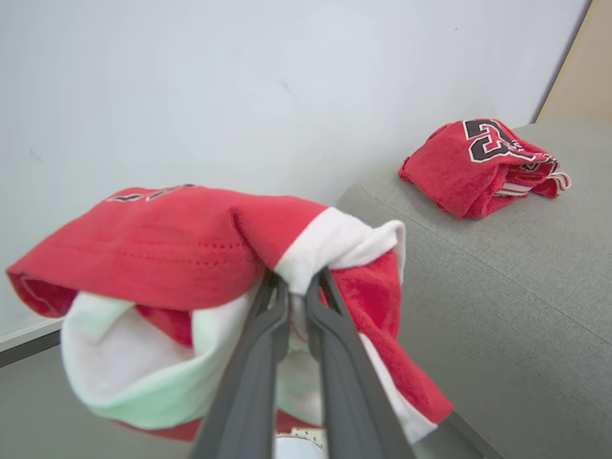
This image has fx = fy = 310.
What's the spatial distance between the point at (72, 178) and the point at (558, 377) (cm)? 70.0
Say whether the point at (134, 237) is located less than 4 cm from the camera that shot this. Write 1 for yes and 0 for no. 0
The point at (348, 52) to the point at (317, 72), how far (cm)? 8.6
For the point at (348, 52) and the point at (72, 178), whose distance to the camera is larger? point at (348, 52)
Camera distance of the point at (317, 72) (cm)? 64.6
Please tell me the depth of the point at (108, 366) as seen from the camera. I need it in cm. 8.6
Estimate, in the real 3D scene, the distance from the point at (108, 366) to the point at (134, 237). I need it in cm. 3.9
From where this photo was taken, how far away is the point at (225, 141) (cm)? 59.8
